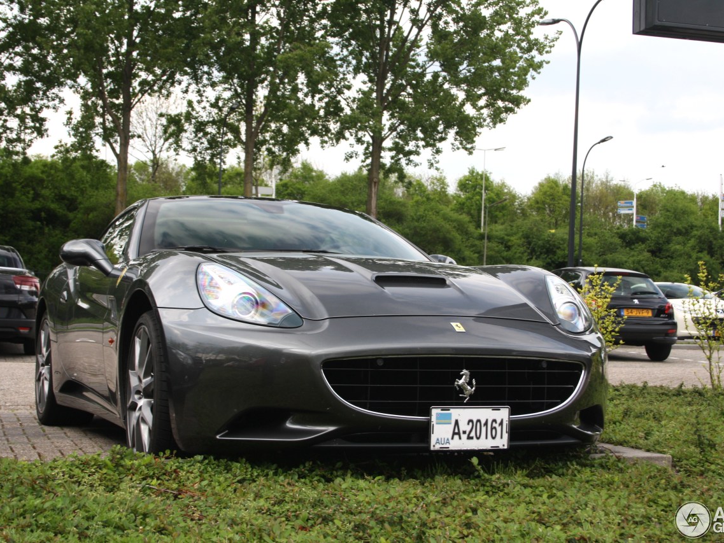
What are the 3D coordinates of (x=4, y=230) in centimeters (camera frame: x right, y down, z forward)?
(-1592, -184, 3961)

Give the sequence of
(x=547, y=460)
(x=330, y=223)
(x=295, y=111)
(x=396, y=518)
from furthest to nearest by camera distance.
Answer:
(x=295, y=111) → (x=330, y=223) → (x=547, y=460) → (x=396, y=518)

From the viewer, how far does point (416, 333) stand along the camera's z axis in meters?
3.44

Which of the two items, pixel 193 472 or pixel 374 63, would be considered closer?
pixel 193 472

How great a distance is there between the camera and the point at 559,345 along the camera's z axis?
3684 mm

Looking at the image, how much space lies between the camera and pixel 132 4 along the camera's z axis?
3093 cm

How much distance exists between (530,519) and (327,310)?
1.10 metres

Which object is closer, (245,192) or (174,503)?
(174,503)

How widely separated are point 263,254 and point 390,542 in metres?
1.88

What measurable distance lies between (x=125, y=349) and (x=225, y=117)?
30478 mm

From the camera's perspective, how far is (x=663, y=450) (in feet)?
14.2

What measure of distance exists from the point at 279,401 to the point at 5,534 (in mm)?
1078

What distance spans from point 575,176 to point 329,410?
24.9 metres

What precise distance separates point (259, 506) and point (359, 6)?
103 feet

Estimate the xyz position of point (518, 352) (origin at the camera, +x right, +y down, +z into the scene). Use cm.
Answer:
(62, 32, 353)

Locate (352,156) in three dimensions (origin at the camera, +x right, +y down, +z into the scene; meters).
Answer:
(-0.35, -4.26, 32.87)

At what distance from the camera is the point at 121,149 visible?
32.0m

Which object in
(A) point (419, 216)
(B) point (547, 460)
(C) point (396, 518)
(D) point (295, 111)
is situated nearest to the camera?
(C) point (396, 518)

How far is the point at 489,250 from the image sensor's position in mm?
59447

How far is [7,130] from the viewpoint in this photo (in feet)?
104

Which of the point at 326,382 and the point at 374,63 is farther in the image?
the point at 374,63

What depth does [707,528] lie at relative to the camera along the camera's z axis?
304cm

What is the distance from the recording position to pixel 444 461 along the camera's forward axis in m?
3.75
